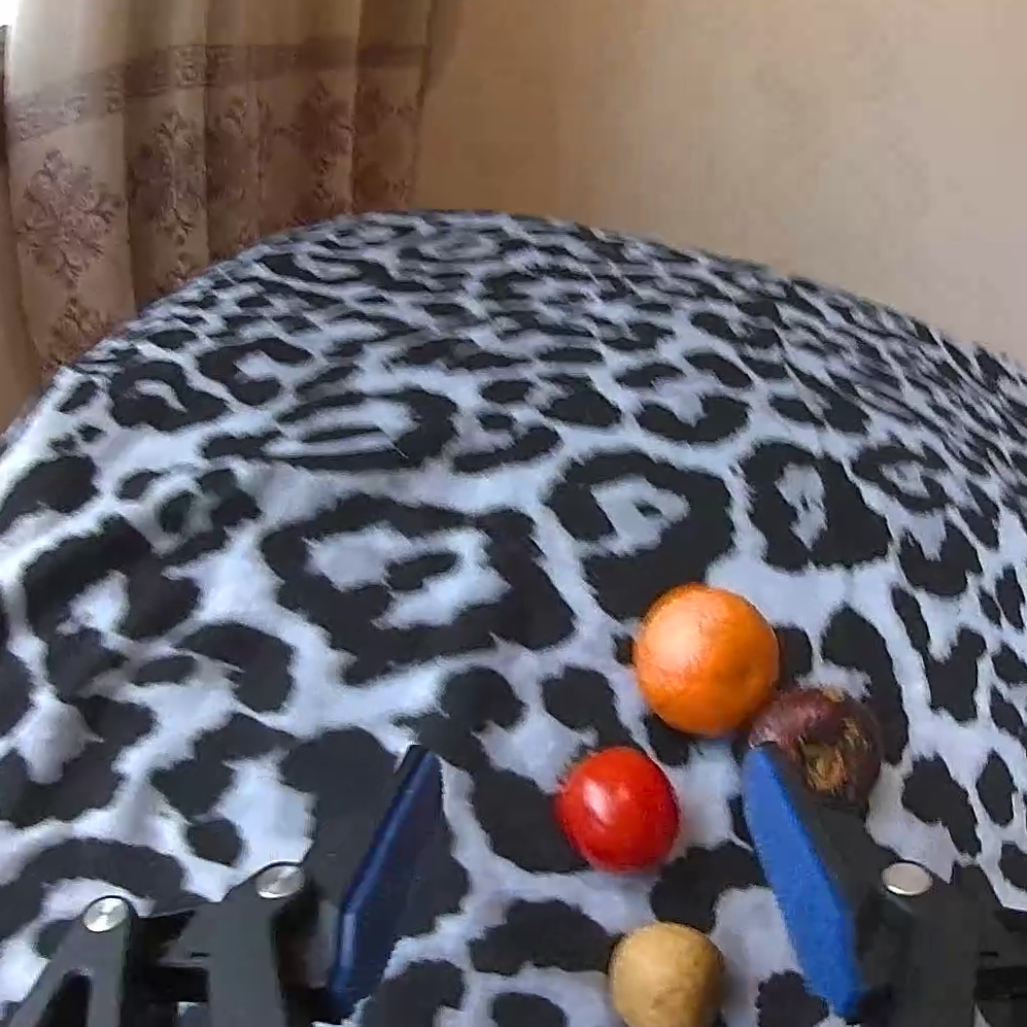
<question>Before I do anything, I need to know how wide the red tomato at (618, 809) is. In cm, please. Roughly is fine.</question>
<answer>Roughly 3 cm.</answer>
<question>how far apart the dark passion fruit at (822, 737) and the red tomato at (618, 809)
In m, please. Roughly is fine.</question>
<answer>Roughly 0.06 m.</answer>
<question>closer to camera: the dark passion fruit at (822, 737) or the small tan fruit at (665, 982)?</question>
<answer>The small tan fruit.</answer>
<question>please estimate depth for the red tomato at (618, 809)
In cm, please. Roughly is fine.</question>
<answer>Roughly 14 cm.</answer>
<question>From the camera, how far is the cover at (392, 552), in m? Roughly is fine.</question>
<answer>Roughly 0.20 m.</answer>
